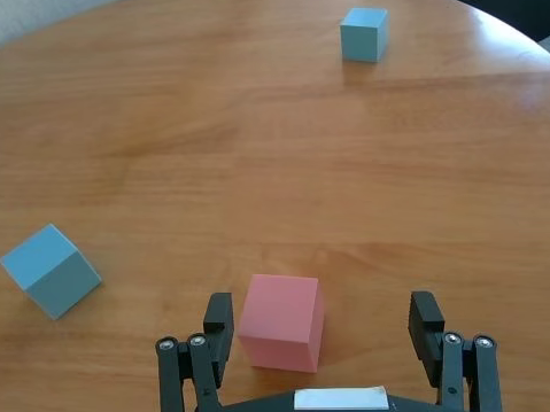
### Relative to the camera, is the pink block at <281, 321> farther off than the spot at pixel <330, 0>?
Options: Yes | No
No

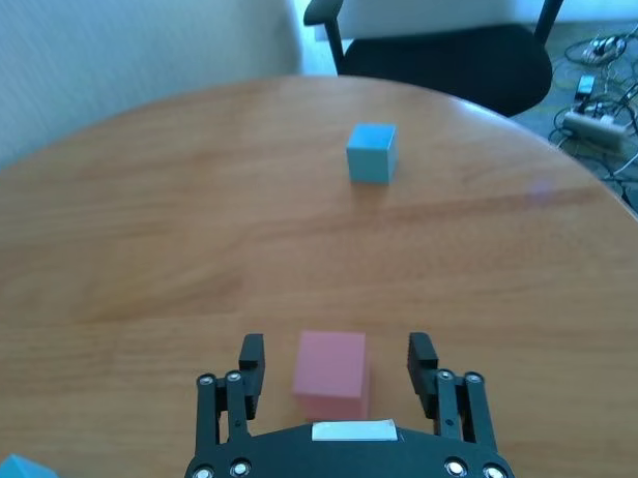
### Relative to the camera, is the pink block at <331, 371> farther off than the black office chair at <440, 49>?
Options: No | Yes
No

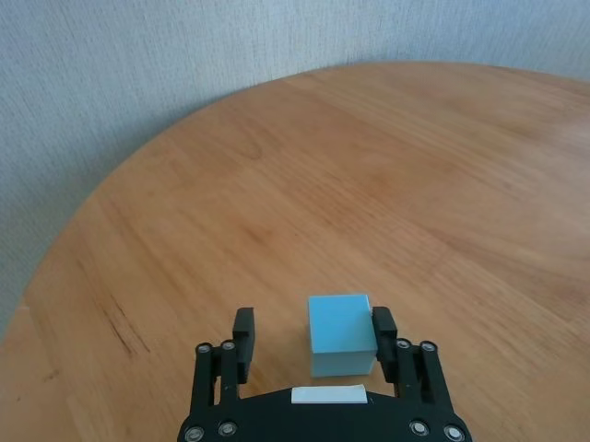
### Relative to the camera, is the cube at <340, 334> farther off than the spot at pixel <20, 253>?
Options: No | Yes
No

